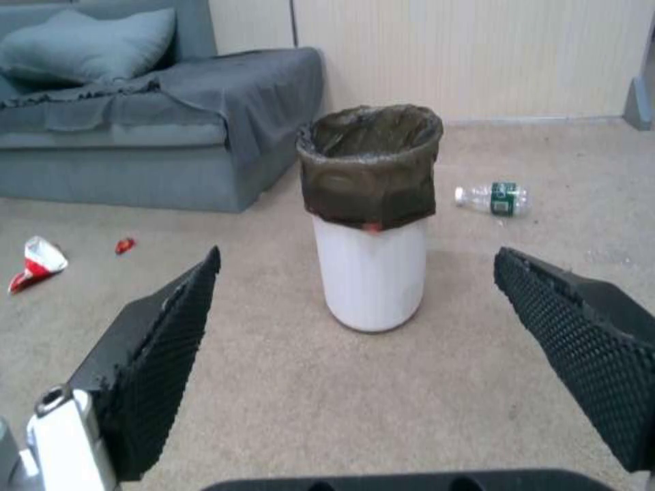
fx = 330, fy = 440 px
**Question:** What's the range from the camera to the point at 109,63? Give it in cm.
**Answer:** 134.1 centimetres.

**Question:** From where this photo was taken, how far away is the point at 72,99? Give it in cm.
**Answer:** 113.2 centimetres.

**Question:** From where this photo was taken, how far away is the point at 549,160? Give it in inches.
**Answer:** 43.1 inches.

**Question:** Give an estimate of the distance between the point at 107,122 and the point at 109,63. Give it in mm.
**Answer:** 383 millimetres.

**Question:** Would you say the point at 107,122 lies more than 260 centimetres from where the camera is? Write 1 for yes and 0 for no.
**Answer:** 0

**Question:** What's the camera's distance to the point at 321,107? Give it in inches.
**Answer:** 67.5 inches.

